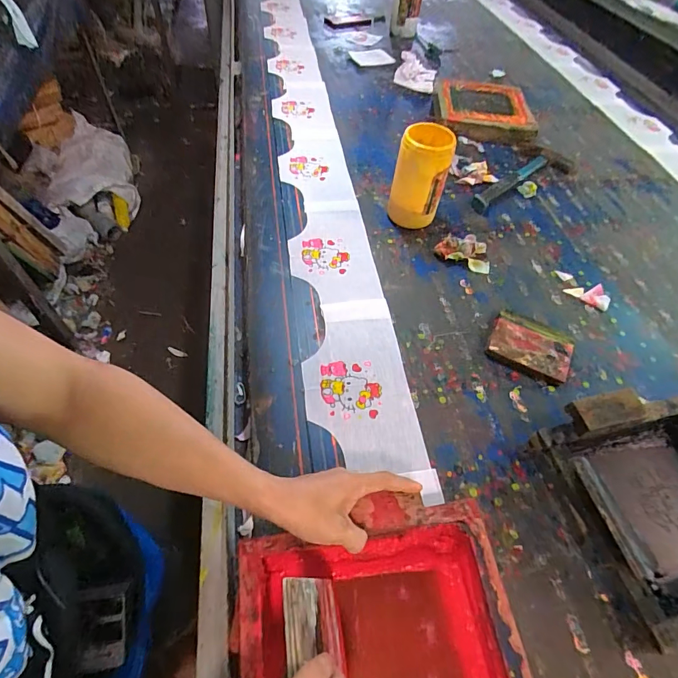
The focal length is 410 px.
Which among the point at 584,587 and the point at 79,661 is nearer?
the point at 79,661

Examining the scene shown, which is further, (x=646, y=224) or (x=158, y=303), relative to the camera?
(x=158, y=303)

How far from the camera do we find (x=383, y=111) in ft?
3.588

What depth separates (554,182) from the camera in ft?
3.090

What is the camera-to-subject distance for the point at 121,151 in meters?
1.991

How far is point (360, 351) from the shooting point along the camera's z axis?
629 millimetres

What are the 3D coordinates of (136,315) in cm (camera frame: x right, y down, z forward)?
(-85.6, -9.9, 171.9)

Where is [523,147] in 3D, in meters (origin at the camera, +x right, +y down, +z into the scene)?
(0.449, -0.467, 1.002)

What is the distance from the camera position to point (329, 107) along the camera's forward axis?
3.451 ft

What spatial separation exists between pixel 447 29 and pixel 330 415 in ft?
5.070

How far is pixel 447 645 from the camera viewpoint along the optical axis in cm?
42.4

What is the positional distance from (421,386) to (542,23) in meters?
1.630

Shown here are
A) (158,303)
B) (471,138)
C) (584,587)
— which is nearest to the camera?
(584,587)

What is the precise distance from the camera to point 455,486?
526 mm

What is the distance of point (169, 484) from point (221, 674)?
0.194 m

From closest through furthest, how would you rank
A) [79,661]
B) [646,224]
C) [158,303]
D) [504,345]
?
[79,661]
[504,345]
[646,224]
[158,303]

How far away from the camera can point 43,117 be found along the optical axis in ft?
5.867

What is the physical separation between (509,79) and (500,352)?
3.644 ft

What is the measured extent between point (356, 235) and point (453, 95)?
0.590m

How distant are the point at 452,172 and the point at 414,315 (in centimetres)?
42.3

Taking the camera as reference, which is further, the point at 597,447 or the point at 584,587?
the point at 597,447

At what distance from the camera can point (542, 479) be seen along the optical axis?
20.95 inches

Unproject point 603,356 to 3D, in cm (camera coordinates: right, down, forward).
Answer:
(41.5, 2.7, 65.2)
